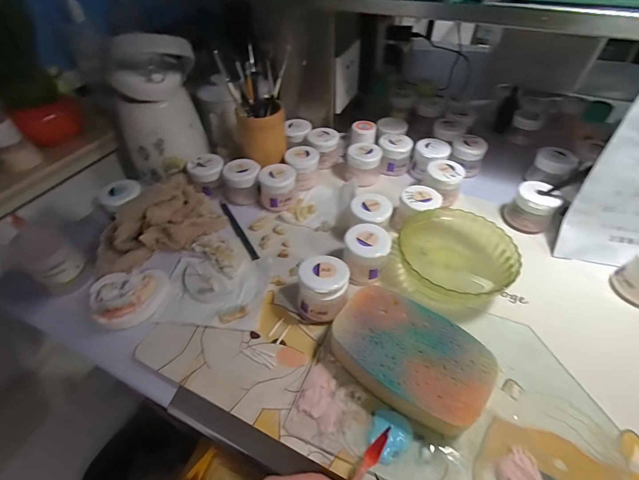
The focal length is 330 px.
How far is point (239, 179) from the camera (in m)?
0.456
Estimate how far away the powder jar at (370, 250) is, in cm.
37.2
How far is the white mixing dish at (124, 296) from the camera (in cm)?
35.9
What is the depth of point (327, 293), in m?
0.317
